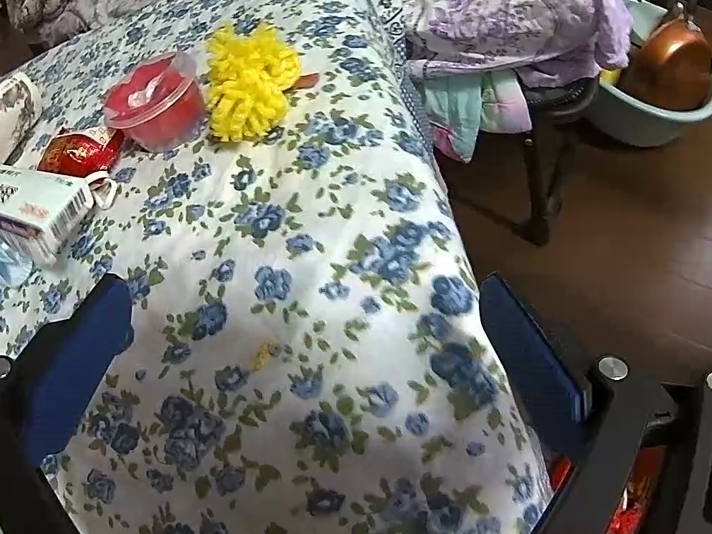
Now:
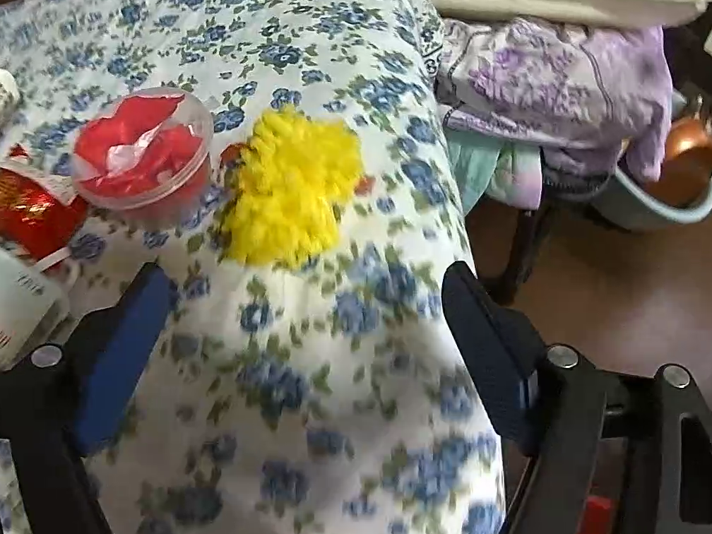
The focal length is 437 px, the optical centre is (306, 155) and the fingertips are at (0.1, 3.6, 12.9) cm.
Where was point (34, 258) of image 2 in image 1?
[80, 177]
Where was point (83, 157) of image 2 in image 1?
[111, 107]
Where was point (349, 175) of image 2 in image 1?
[280, 57]
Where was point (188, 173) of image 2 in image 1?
[182, 90]
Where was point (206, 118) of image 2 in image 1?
[191, 61]
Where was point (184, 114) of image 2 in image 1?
[177, 64]
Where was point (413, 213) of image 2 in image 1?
[350, 88]
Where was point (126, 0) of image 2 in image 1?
[129, 27]
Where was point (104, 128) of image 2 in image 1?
[123, 89]
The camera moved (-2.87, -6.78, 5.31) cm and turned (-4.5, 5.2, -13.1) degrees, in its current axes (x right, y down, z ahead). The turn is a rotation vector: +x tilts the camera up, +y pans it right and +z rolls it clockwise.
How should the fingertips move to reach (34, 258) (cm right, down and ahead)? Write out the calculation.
Same point in image 1: (80, 177)
Lens distortion: too large to triangulate
Estimated depth ≈ 13.5 cm
Right of the camera ≈ -10.0 cm
Down from the camera ≈ 3.8 cm
Offset = (right, down, depth) - fingertips = (-10.0, 3.8, 13.5) - (0.1, 3.6, 12.9) = (-10.1, 0.2, 0.6) cm
Would the fingertips close on that exact spot? no
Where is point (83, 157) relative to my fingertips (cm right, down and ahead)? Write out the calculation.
Same point in image 1: (111, 107)
Lens distortion: too large to triangulate
Estimated depth ≈ 14.9 cm
Right of the camera ≈ -8.4 cm
Down from the camera ≈ 0.1 cm
Offset = (right, down, depth) - fingertips = (-8.4, 0.1, 14.9) - (0.1, 3.6, 12.9) = (-8.5, -3.5, 2.0) cm
Would the fingertips close on that exact spot? no
